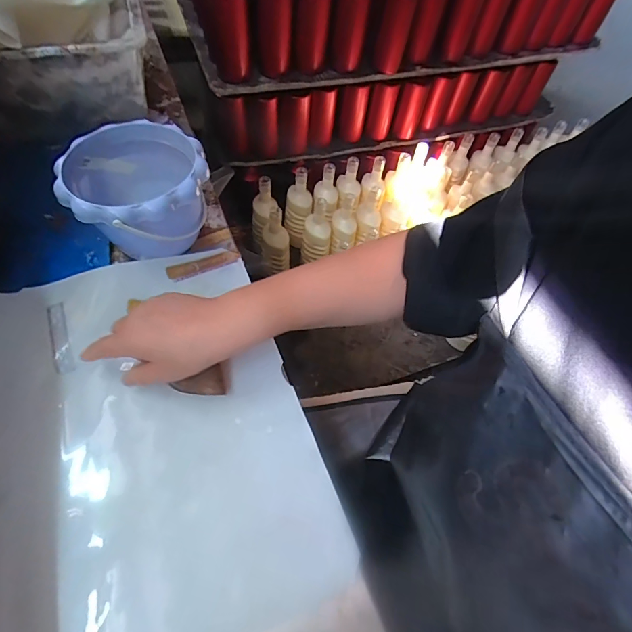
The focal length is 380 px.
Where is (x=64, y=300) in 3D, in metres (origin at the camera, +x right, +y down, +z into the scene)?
(-0.284, -0.018, 0.431)

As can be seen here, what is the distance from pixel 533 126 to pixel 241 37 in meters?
1.148

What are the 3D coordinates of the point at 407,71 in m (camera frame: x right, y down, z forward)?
(0.247, -0.659, 1.029)

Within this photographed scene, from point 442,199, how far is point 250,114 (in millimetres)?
593

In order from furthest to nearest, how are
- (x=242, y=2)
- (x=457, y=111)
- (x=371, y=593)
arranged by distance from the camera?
1. (x=457, y=111)
2. (x=242, y=2)
3. (x=371, y=593)

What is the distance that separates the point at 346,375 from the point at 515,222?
0.810m

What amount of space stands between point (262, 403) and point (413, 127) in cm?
130.6

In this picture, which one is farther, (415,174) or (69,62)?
(415,174)

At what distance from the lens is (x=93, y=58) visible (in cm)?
51.9

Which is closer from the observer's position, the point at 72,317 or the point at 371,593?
the point at 371,593

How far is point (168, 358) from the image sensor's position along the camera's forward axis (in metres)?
0.346

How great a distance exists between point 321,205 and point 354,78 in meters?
0.352

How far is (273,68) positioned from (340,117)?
344 mm

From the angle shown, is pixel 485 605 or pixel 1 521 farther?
pixel 1 521

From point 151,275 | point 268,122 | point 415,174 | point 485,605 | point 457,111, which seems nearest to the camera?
point 485,605

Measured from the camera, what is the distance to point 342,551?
0.334m

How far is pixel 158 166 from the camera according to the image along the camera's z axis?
19.30 inches

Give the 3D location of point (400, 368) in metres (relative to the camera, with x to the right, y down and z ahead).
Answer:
(0.227, 0.141, 1.030)

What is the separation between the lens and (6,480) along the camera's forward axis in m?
0.338

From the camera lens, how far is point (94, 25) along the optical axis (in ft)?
1.888

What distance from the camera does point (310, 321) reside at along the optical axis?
1.272 feet

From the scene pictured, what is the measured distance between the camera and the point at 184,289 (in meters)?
0.476

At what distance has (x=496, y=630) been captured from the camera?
20.9 cm
